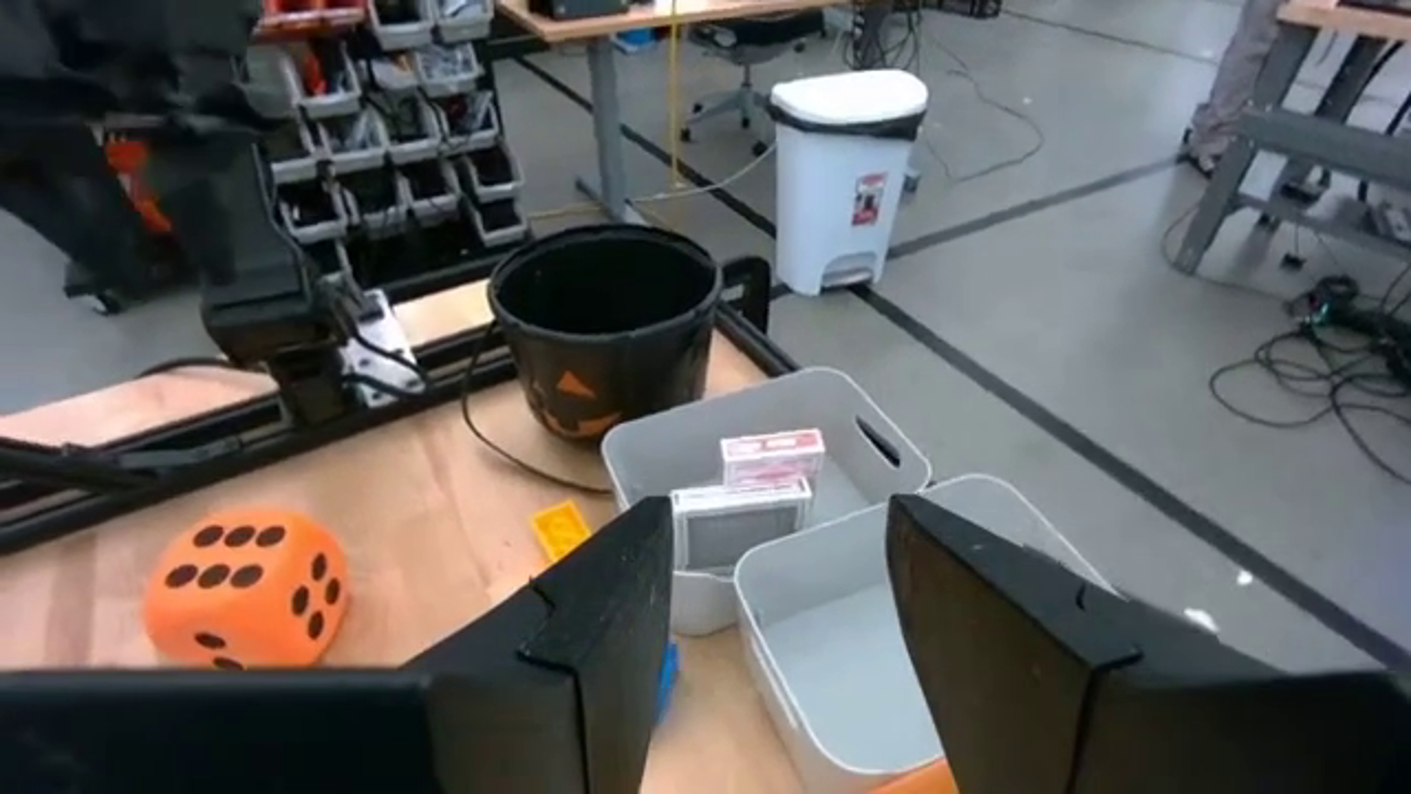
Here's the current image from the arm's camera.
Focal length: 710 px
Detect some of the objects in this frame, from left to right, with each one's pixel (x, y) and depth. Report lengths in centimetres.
- orange object: [241, 587]; 39.5 cm
- gray storage bin rack: [358, 142]; 192.8 cm
- gray storage bin rack: [413, 126]; 200.4 cm
- gray storage bin rack: [431, 190]; 212.2 cm
- gray storage bin rack: [442, 71]; 191.3 cm
- gray storage bin rack: [468, 122]; 203.5 cm
- gray storage bin rack: [492, 173]; 217.8 cm
- gray storage bin rack: [501, 221]; 226.7 cm
- black pumpkin bucket: [605, 327]; 64.9 cm
- office chair: [750, 43]; 305.2 cm
- red and white box: [801, 455]; 46.1 cm
- gray plastic bin: [832, 669]; 44.4 cm
- white trash can: [845, 142]; 199.4 cm
- gray plastic bin: [869, 459]; 52.9 cm

